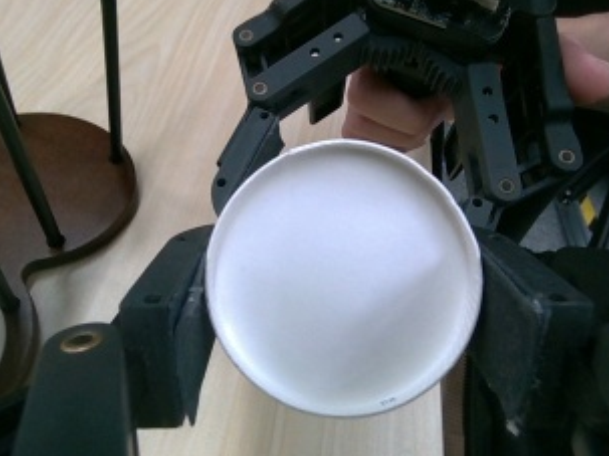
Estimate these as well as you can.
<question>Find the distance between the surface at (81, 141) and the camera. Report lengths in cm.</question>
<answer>25.8 cm</answer>
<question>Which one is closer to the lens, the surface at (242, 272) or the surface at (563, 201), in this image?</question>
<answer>the surface at (242, 272)</answer>
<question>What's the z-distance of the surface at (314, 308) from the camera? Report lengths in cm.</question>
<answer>8.4 cm</answer>
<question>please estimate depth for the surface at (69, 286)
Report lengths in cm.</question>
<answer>21.6 cm</answer>
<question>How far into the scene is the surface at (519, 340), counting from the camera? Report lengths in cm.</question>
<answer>7.4 cm</answer>
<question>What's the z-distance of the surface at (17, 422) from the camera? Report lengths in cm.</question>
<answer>6.3 cm</answer>
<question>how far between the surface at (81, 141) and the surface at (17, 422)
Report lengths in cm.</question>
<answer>23.0 cm</answer>
